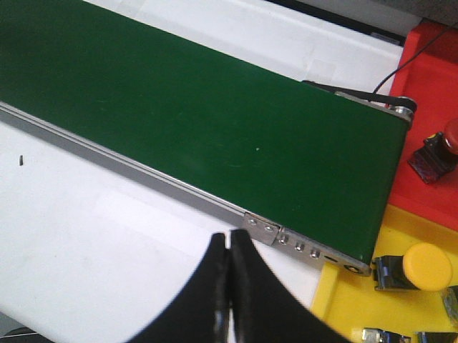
**how far till the fingertips are even with the yellow tray at <343, 301>**
about 0.170m

**left or right for the red button at <438, 153>**
right

**What's the approach distance from the fingertips to the green conveyor belt?**
about 0.245m

**How far is the yellow button at <418, 268> in front of your fingers, counting only the direction they point?**
about 0.130m

**I need to line up with the red tray at <429, 86>. How far sideways?**
0.252m right

**What's the remaining forward stroke to the red button at <438, 153>?**
about 0.231m

